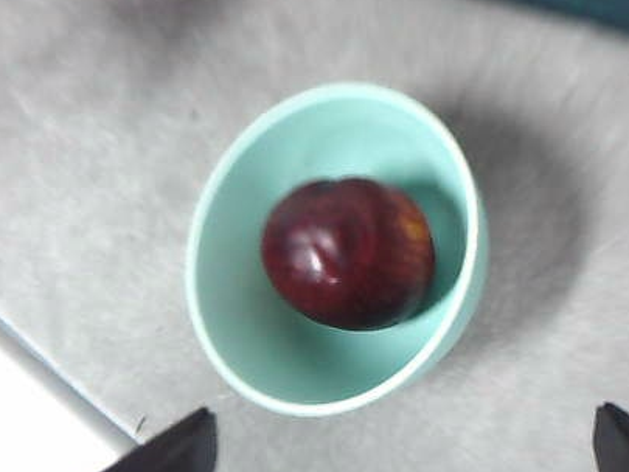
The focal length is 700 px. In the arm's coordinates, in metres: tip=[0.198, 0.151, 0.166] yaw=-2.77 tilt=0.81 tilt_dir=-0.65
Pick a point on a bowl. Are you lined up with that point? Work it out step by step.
Bowl: pixel (244, 325)
Spot straight below the gripper: (602, 453)
Offset right in the picture ≈ -0.125 m
Offset up in the picture ≈ 0.048 m
Picture right, in the arm's axes = (cos(yaw), sin(yaw)) = (cos(-2.77), sin(-2.77)) = (-0.932, -0.363)
Picture up, in the arm's axes = (-sin(yaw), cos(yaw)) = (0.363, -0.932)
Move = offset right × picture right + offset up × picture up = -0.125 × (-0.932, -0.363) + 0.048 × (0.363, -0.932) = (0.134, 0.001) m
New position = tip + move = (0.198, 0.151) + (0.134, 0.001) = (0.332, 0.152) m
Length of the move = √(0.134² + 0.001²) = 0.134 m
Lined up (within 0.02 m)? 0.134 ≥ 0.02, so no
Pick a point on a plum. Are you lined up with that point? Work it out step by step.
Plum: pixel (347, 252)
Spot straight below the gripper: (602, 453)
Offset right in the picture ≈ -0.068 m
Offset up in the picture ≈ 0.065 m
Picture right, in the arm's axes = (cos(yaw), sin(yaw)) = (cos(-2.77), sin(-2.77)) = (-0.932, -0.363)
Picture up, in the arm's axes = (-sin(yaw), cos(yaw)) = (0.363, -0.932)
Move = offset right × picture right + offset up × picture up = -0.068 × (-0.932, -0.363) + 0.065 × (0.363, -0.932) = (0.087, -0.036) m
New position = tip + move = (0.198, 0.151) + (0.087, -0.036) = (0.285, 0.115) m
Length of the move = √(0.087² + (-0.036)²) = 0.094 m
Lined up (within 0.02 m)? 0.094 ≥ 0.02, so no
